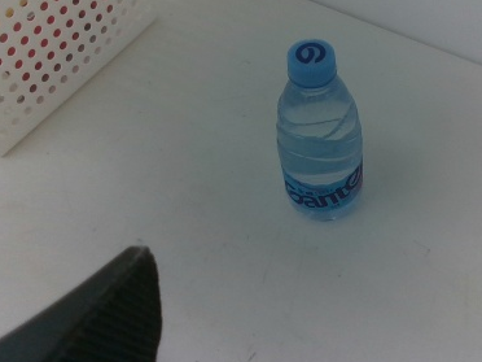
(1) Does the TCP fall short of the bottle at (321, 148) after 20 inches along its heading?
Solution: No.
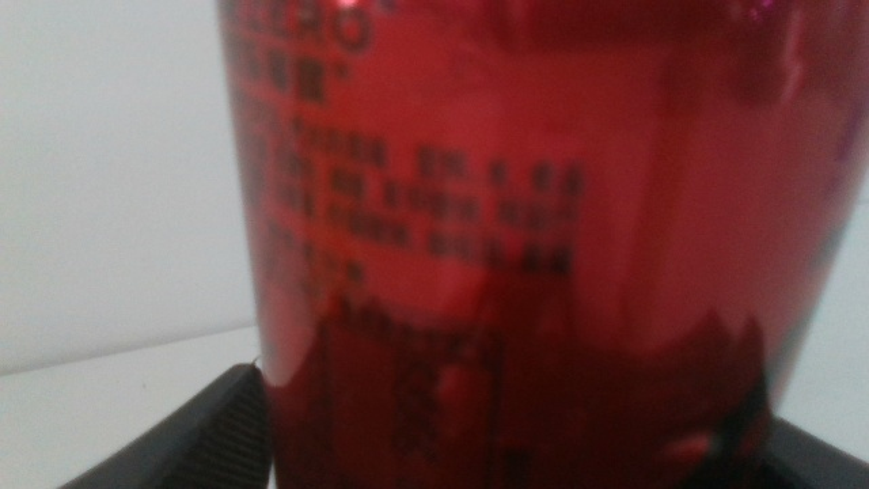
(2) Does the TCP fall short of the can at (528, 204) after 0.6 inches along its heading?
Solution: Yes.
